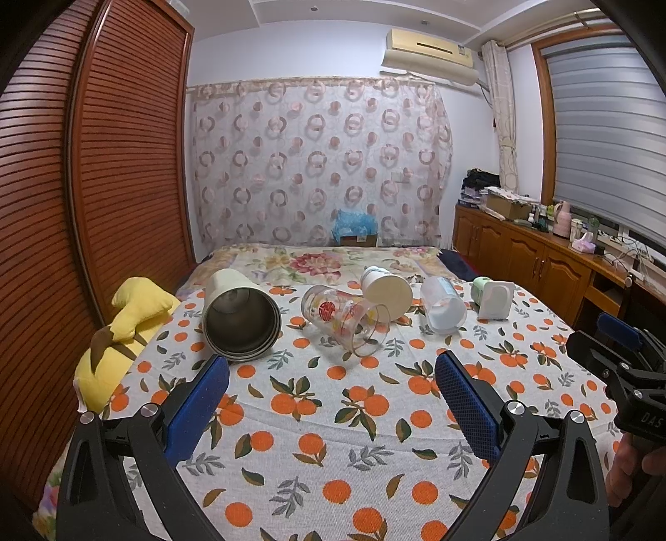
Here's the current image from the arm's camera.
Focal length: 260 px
[request] Ranking the cream steel-lined mug at pixel (239,318) and the orange-print cloth at pixel (333,420) by distance from the camera, which comes out farther?
[reply] cream steel-lined mug
[request] Of the two, pixel (175,242) and the yellow plush toy at pixel (125,333), which one is farther back?
[reply] pixel (175,242)
[request] Please identify which of pixel (466,378) and the white square cup at pixel (493,299) is nearest the camera.
[reply] pixel (466,378)
[request] Check if the label at pixel (449,289) is closer to camera than pixel (456,81). Write 1 for yes and 0 for no.
[reply] 1
[request] How long would a straight line from the white square cup at pixel (493,299) to the yellow plush toy at pixel (125,333) be in centimeters? Digits only.
[reply] 69.1
